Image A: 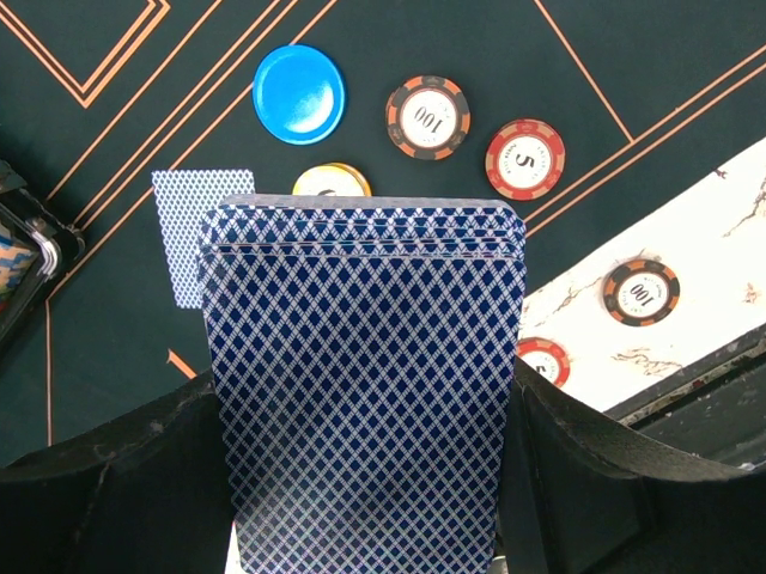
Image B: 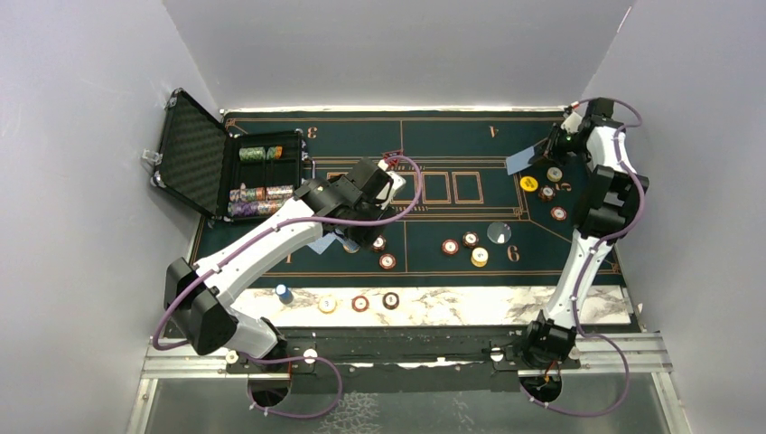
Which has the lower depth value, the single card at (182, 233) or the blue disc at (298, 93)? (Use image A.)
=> Between the single card at (182, 233) and the blue disc at (298, 93), the lens is nearest to the blue disc.
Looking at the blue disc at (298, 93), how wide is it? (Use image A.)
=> The breadth of the blue disc at (298, 93) is about 2.0 in.
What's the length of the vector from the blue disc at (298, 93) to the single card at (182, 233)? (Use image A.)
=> A string stretched from the blue disc at (298, 93) to the single card at (182, 233) would measure 4.5 in.
